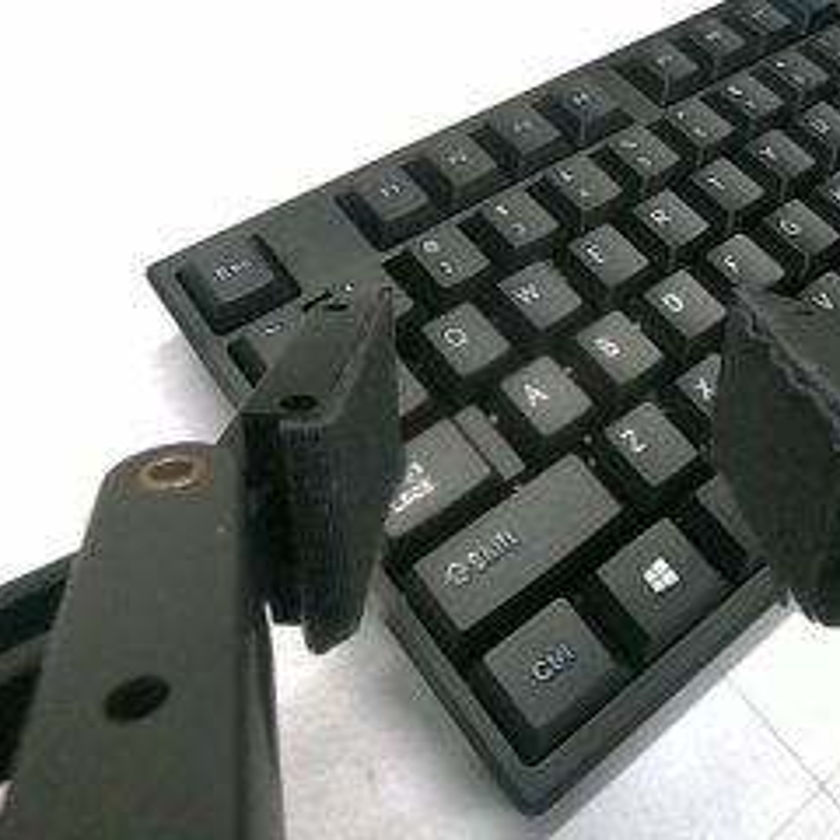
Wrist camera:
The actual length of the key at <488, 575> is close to 3.8cm.
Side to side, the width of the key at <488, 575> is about 1.7cm.
